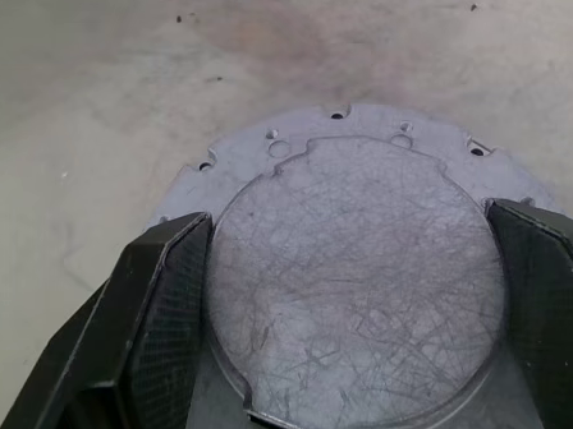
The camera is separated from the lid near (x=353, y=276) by 9 centimetres.
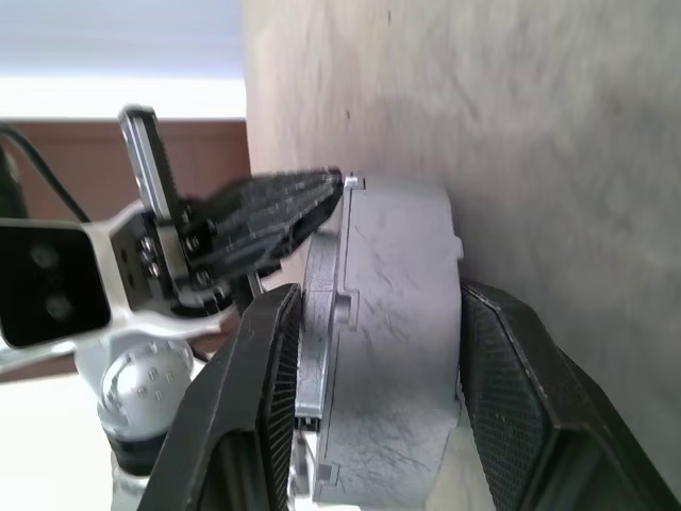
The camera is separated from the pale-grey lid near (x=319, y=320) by 10 centimetres.
